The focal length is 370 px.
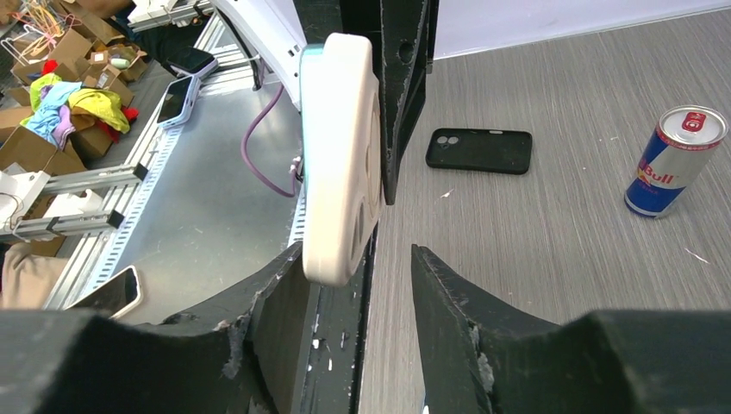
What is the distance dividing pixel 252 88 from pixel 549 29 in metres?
0.621

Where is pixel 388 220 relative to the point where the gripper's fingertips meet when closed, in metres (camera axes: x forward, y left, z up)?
(0.402, -0.034, -0.001)

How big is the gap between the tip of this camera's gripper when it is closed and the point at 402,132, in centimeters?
9.5

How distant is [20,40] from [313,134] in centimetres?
368.3

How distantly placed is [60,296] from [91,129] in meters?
2.152

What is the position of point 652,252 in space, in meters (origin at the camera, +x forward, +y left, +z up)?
(0.426, -0.329, -0.051)

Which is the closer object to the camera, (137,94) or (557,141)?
(557,141)

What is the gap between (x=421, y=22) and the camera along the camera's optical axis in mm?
169

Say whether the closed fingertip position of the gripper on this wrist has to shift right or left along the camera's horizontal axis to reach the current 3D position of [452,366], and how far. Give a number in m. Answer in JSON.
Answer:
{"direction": "right", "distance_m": 0.020}

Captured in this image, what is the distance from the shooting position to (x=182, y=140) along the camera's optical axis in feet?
2.652

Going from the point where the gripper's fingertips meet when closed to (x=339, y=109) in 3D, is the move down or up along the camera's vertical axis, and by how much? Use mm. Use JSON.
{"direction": "up", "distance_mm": 47}

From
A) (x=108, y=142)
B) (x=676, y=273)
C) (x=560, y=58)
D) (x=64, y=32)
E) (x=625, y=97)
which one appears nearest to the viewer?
(x=676, y=273)

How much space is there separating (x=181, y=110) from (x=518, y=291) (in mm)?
781

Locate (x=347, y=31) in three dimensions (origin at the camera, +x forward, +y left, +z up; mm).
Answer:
(176, 9, 84)

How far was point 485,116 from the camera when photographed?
609 millimetres

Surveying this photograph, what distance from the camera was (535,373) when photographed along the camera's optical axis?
0.152 feet

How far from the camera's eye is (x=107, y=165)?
2344mm

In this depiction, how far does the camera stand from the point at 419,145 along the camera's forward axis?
615 mm

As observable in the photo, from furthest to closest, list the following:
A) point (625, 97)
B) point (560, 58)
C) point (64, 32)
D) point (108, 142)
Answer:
point (64, 32) > point (108, 142) > point (560, 58) > point (625, 97)

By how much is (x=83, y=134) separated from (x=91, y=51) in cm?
84.2

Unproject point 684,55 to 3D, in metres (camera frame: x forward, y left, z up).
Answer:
(0.565, -0.484, 0.233)

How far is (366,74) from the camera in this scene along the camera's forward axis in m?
0.119

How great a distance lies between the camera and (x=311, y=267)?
0.103 metres

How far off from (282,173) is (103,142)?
2.350 metres

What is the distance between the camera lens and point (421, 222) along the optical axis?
533 millimetres

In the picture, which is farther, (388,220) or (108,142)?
(108,142)

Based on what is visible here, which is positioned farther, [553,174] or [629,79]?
[629,79]
